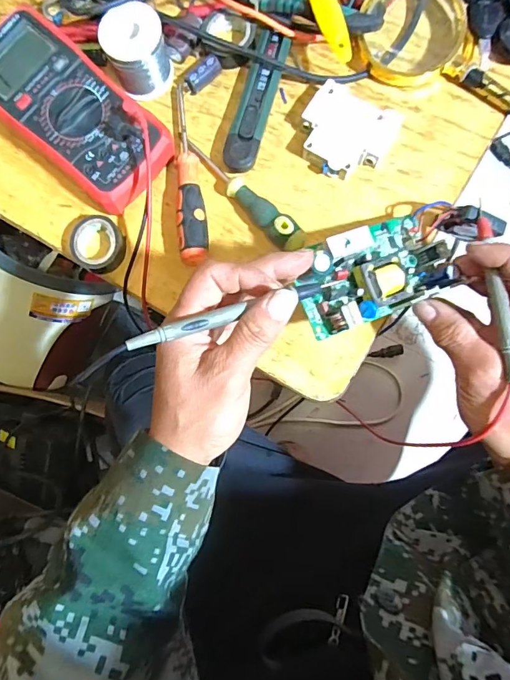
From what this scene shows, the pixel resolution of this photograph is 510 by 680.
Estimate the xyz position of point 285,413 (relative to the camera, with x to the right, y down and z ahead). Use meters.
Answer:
(0.061, 0.150, 0.909)

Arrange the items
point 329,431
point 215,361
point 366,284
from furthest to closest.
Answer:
1. point 329,431
2. point 366,284
3. point 215,361

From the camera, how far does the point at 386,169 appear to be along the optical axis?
15.91 inches

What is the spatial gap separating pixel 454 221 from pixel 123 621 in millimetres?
370

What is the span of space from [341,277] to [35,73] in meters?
0.311

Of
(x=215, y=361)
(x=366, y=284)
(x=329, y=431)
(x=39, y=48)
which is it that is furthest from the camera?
(x=329, y=431)

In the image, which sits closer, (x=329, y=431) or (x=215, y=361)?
(x=215, y=361)

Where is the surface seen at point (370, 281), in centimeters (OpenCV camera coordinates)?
(8.4, -4.3, 33.6)

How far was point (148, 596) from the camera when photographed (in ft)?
0.873

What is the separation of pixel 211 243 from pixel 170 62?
7.08 inches

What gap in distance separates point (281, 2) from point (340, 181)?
6.22 inches

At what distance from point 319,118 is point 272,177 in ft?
0.200

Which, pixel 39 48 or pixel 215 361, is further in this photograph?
pixel 39 48

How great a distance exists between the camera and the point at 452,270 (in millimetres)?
352

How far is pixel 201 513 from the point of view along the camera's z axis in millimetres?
303

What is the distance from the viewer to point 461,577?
1.199ft

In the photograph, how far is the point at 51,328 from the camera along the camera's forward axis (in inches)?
28.86

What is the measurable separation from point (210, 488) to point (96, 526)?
0.076m

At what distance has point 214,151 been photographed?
411 millimetres

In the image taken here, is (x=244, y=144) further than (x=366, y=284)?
Yes

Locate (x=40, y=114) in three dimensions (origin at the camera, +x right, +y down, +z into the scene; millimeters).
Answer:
(-182, -190, 373)

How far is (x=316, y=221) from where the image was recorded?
0.398 metres

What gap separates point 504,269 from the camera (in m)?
0.319
